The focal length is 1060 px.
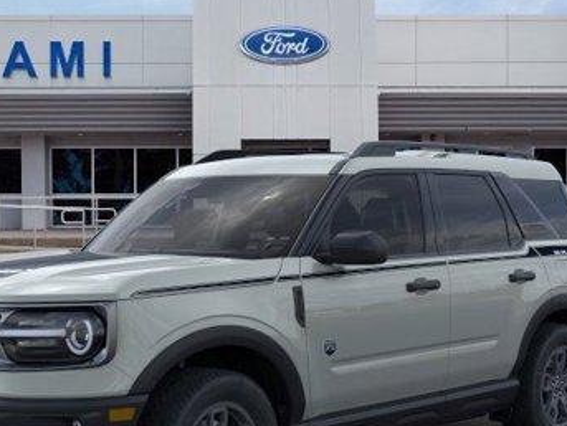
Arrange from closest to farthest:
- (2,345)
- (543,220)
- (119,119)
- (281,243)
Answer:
(2,345)
(281,243)
(543,220)
(119,119)

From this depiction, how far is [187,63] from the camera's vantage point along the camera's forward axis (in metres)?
30.4

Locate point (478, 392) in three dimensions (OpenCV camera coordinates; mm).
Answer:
(1095, 1008, 6005)

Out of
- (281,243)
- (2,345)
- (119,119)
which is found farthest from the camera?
(119,119)

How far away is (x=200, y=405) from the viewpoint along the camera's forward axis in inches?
181

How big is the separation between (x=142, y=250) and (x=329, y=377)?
1266 mm

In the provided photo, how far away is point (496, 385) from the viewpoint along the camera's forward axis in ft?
20.2

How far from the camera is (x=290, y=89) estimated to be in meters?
27.0

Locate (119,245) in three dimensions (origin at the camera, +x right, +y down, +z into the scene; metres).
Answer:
(-0.91, 0.18, 5.91)

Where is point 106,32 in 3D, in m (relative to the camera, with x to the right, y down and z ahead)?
(-5.05, -5.16, 30.26)

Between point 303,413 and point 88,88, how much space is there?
85.1ft

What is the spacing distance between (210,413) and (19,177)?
1054 inches

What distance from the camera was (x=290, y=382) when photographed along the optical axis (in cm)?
495

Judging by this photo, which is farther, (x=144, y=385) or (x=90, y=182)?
(x=90, y=182)

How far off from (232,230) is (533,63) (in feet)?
88.2

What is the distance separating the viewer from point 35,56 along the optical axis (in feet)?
98.5

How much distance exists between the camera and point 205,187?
19.6 ft

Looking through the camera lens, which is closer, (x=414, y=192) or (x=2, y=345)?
(x=2, y=345)

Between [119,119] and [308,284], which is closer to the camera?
[308,284]

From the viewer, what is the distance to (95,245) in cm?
604

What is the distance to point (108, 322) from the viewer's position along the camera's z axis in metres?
4.36

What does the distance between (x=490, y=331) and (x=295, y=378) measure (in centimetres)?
158

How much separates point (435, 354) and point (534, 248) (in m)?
1.23
